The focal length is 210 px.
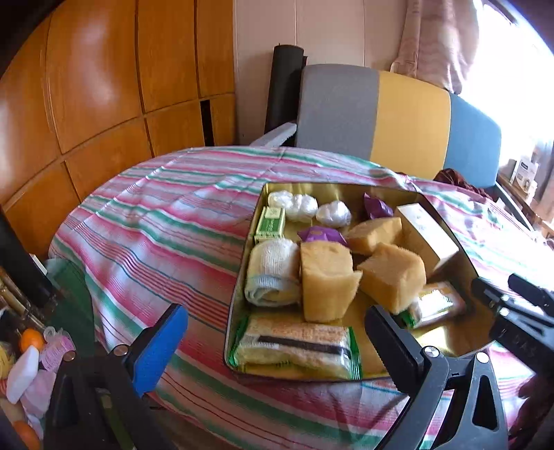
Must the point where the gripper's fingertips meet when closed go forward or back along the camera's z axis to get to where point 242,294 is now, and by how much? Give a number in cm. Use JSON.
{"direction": "forward", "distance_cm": 6.4}

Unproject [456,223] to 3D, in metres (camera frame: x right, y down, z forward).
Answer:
(0.380, -0.039, 0.324)

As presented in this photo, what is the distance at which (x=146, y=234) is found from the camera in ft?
1.00

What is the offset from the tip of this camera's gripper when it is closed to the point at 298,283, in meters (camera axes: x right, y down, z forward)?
(0.023, 0.004, 0.066)

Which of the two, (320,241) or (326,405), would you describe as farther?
(320,241)

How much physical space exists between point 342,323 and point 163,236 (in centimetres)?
28.7

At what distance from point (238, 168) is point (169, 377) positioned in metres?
0.46

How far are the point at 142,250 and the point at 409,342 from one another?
338 millimetres

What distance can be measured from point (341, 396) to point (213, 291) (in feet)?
0.58

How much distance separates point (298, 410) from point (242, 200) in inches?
13.16

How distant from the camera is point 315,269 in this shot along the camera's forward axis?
0.18 m

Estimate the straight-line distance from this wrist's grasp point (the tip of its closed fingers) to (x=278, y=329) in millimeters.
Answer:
59

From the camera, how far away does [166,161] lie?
571mm

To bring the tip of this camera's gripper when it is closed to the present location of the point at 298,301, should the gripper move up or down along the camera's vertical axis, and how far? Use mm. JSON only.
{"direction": "down", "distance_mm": 23}

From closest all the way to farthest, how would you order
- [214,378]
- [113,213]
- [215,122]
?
[214,378], [113,213], [215,122]

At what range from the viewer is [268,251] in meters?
0.22

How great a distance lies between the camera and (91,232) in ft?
1.06

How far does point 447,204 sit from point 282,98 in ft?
3.11

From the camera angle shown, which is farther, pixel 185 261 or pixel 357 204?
pixel 357 204

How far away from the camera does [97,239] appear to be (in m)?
0.31

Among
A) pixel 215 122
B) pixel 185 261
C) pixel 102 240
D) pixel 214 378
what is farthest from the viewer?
pixel 215 122

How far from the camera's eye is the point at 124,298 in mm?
218

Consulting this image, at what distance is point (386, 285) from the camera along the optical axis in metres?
0.17

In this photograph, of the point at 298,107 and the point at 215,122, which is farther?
the point at 215,122

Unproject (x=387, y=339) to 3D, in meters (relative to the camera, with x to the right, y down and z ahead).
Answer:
(0.050, 0.043, 0.078)

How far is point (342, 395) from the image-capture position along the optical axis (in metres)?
0.14

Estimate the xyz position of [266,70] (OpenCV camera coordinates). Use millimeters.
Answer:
(-52, -1069, 1000)
